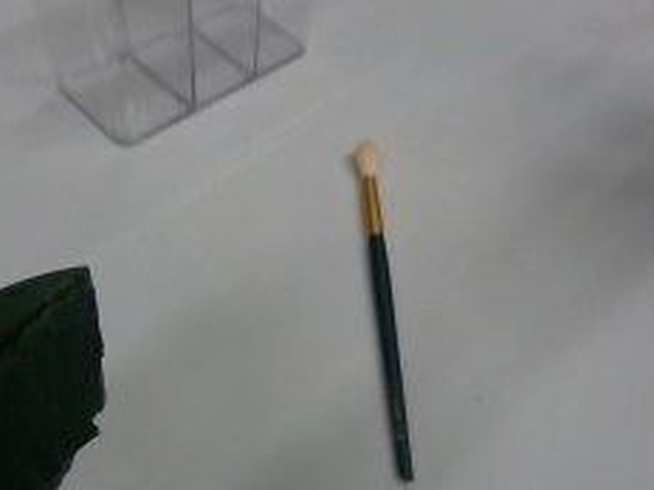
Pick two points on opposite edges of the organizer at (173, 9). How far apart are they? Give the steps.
True size ≈ 13.0 cm
Opposite edges: (46, 39), (303, 39)
Apparent size = 303 − 46 = 257 px
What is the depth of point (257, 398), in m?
0.235
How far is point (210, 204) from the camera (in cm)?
28.3
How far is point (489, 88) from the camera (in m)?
0.359
